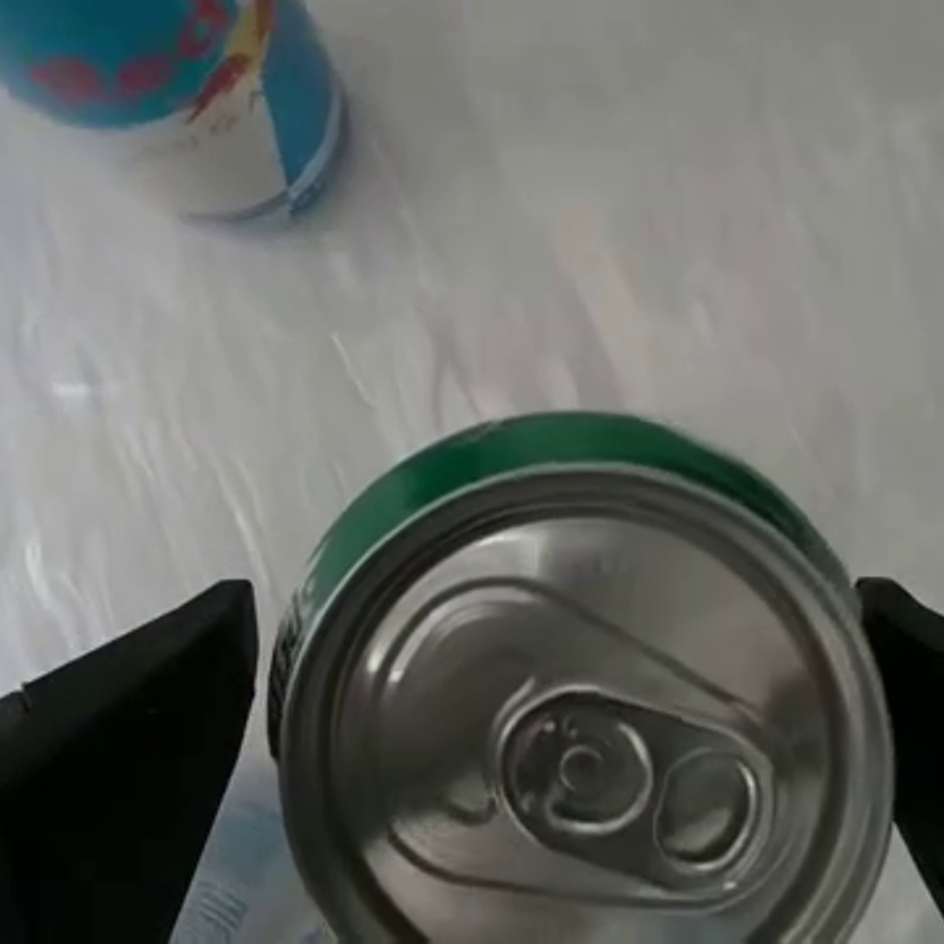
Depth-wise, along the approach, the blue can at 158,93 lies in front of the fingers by 5 centimeters.
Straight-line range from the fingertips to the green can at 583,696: 3 centimeters.
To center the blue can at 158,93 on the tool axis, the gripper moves 6 centimeters to the left and 7 centimeters up.
